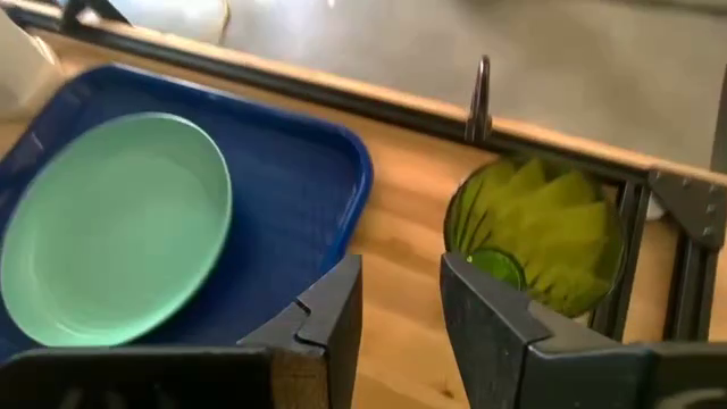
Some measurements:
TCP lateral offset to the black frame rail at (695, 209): 27.0 centimetres to the right
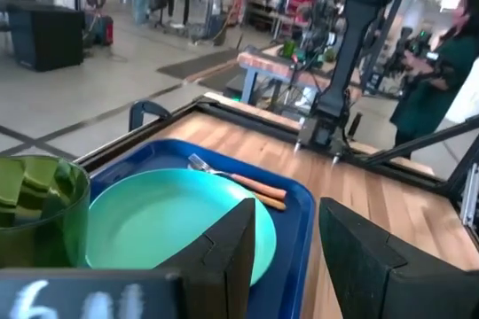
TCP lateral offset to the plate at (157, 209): 17.5 centimetres to the left
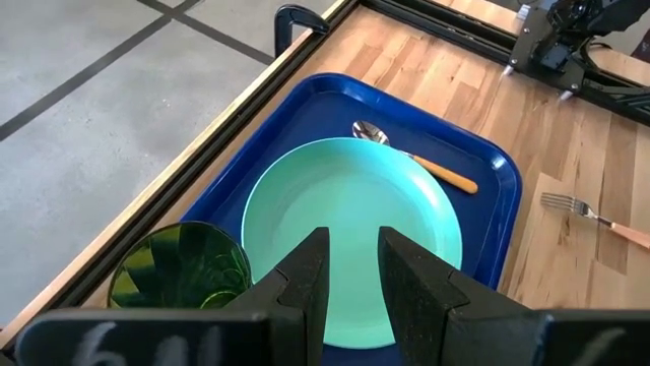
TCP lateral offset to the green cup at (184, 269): 13.2 centimetres to the left
